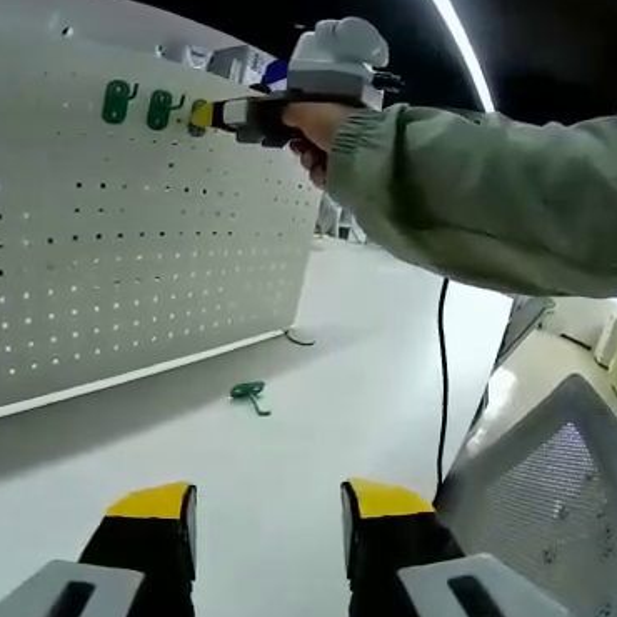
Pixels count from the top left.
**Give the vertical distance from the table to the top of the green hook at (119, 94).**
332 mm

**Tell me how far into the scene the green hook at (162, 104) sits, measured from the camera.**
304 mm

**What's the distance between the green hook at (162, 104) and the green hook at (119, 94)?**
51 mm

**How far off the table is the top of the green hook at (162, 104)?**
329 mm

